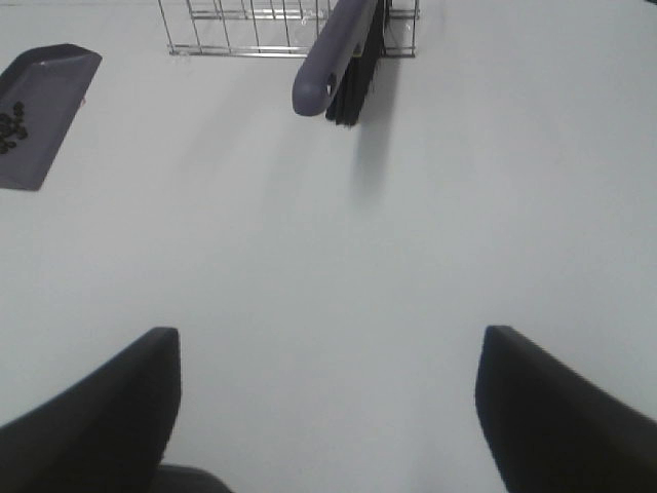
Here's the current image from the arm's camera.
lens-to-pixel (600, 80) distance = 56.0cm.
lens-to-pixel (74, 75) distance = 62.2cm.
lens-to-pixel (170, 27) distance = 68.0cm.
